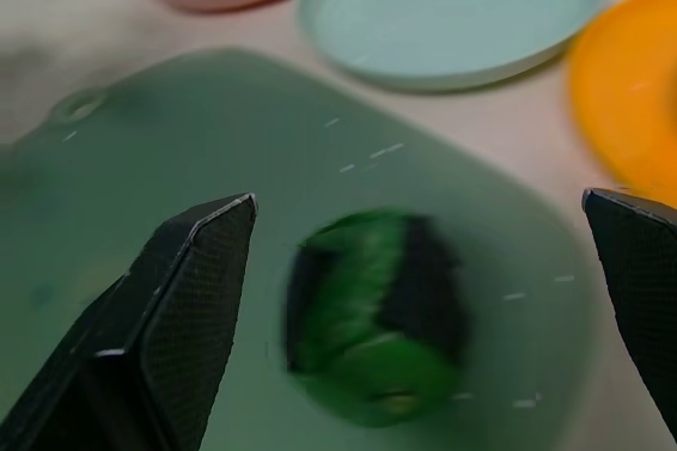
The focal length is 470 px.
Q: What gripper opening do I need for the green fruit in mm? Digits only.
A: 51
